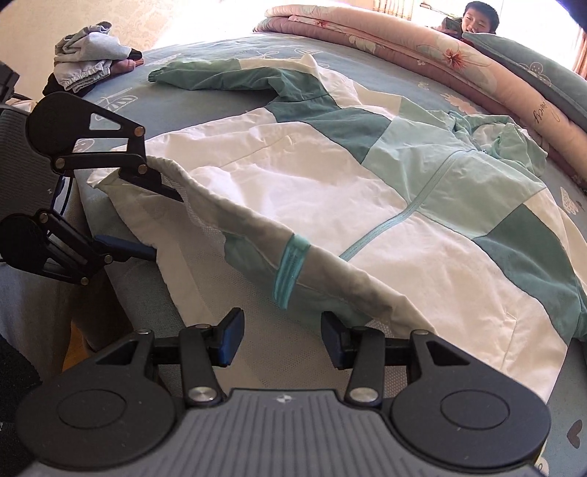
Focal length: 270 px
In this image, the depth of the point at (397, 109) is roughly 41.5 centimetres.
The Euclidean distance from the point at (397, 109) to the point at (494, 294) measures 36.8 centimetres.
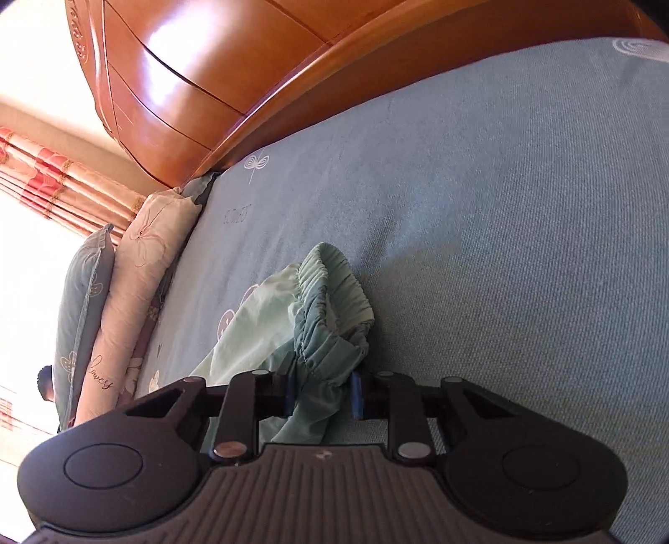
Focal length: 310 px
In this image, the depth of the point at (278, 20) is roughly 22.7 centimetres.
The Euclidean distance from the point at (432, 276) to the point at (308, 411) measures 9.3 centimetres.
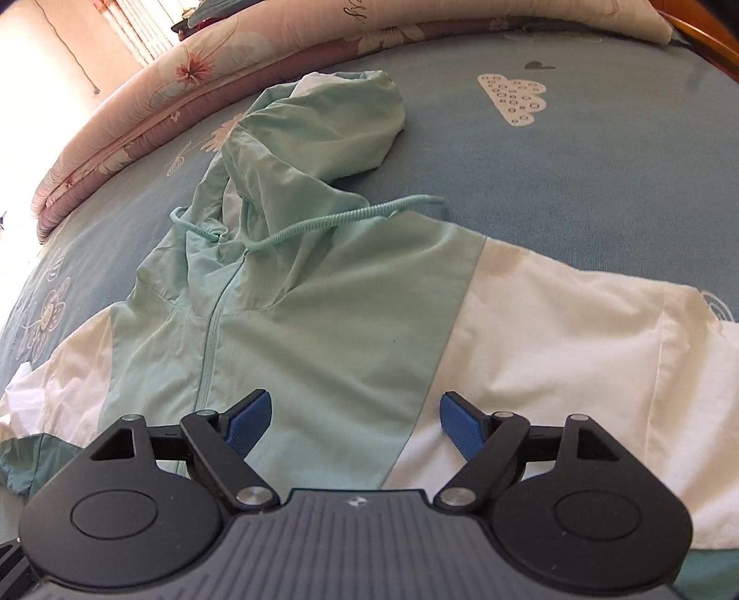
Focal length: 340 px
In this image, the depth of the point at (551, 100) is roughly 25.0 centimetres.
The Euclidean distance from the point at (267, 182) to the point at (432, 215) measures 10.3 centimetres.
